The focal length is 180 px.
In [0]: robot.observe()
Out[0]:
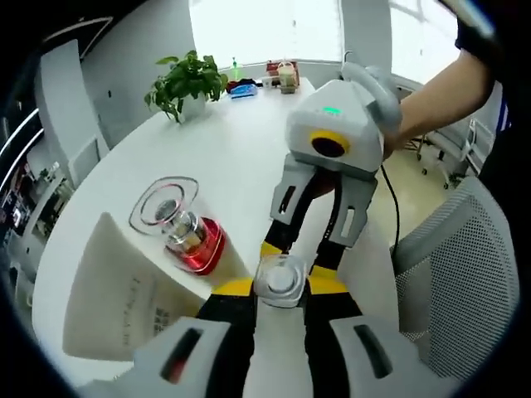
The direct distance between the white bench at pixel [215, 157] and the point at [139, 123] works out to 2885 mm.
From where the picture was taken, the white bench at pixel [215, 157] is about 414 mm away.
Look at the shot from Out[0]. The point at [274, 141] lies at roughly 437 mm from the camera.
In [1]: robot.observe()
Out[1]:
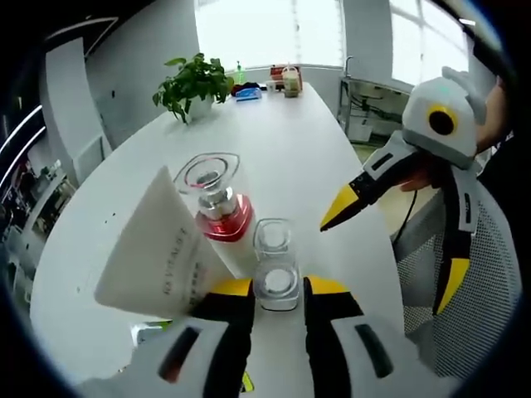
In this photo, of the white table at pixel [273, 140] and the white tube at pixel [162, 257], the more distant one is the white table.
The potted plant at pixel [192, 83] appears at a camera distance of 553 mm.
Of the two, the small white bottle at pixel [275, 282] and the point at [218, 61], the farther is the point at [218, 61].
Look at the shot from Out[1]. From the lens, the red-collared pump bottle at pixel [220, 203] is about 107 mm away.
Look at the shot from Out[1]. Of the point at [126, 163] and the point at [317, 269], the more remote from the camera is the point at [126, 163].
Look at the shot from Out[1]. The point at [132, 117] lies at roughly 2022 mm from the camera.
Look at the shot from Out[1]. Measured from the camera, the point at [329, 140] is 455 mm away.
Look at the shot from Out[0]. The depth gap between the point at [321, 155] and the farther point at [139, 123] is 1982 mm.
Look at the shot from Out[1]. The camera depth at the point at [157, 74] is 1633 mm.
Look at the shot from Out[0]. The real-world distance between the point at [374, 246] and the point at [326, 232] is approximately 135 mm.
